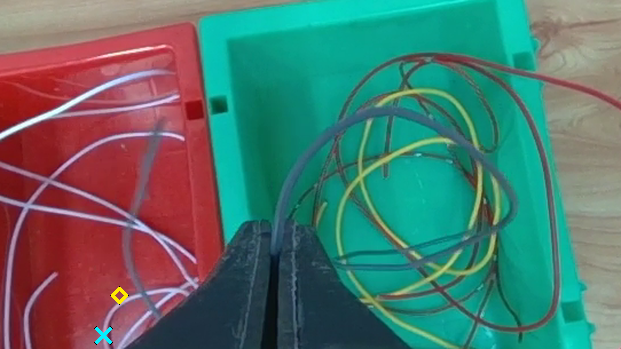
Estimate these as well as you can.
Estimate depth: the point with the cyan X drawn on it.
34.4 centimetres, roughly.
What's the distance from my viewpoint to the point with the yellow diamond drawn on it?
The depth is 34.6 centimetres.
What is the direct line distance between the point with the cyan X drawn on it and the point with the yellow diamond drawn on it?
Roughly 2.0 centimetres.
